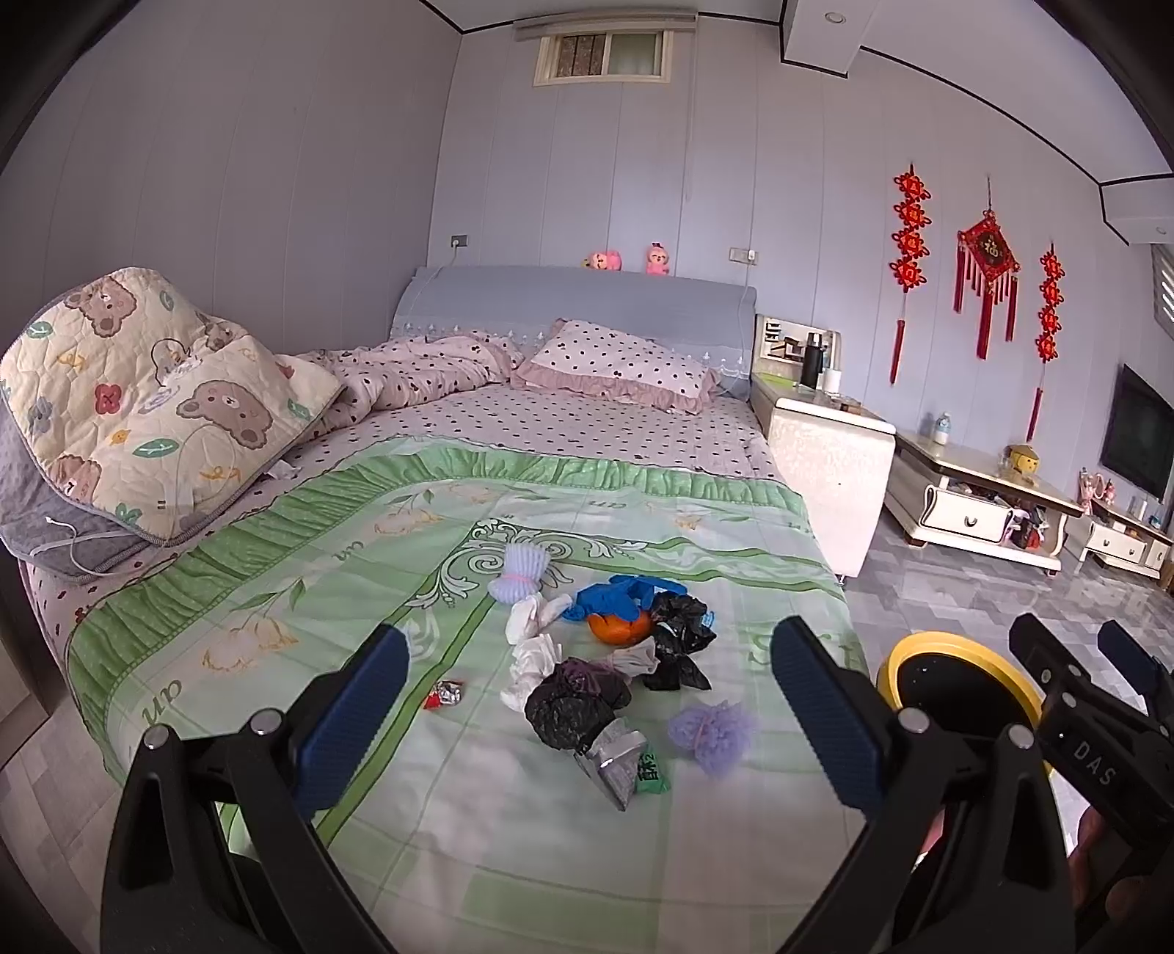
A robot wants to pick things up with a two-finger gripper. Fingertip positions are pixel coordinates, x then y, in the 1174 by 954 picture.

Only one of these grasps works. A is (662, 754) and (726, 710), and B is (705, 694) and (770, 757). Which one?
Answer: A

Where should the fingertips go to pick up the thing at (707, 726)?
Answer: [[670, 715], [748, 761]]

